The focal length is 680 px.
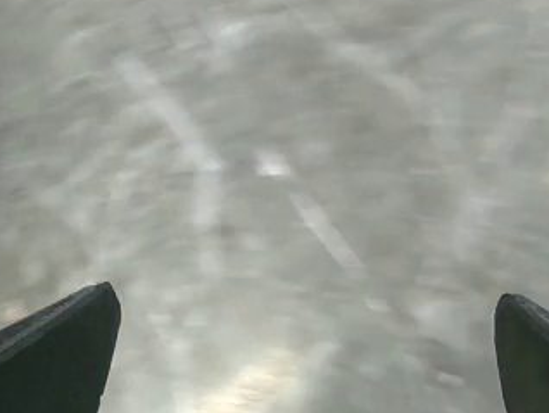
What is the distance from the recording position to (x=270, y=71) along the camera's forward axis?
1.412 feet

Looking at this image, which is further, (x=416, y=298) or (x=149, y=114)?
(x=149, y=114)

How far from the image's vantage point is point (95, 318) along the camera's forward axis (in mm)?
141

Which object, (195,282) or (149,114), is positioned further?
(149,114)

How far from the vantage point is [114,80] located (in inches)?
17.38

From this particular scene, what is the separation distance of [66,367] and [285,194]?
11.41 inches

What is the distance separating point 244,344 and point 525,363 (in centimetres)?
28.0

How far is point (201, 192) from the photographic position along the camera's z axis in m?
0.416

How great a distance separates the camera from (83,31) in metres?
0.453

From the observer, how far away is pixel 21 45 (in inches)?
17.94

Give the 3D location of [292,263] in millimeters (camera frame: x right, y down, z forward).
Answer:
(11, 34, 399)

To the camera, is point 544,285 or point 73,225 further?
point 73,225

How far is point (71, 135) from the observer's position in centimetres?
43.5

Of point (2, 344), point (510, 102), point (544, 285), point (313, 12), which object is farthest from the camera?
point (313, 12)

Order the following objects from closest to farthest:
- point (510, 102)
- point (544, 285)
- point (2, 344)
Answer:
point (2, 344) → point (544, 285) → point (510, 102)

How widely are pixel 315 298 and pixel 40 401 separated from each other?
285 mm

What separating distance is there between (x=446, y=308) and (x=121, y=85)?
244mm

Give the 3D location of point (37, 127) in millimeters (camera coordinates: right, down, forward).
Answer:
(-149, -50, 440)

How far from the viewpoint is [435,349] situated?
0.376m

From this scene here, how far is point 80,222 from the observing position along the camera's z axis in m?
0.421

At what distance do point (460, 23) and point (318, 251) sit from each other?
0.171 m

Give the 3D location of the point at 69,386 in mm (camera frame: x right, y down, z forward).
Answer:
(-38, 33, 128)

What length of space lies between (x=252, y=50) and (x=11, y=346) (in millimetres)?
349
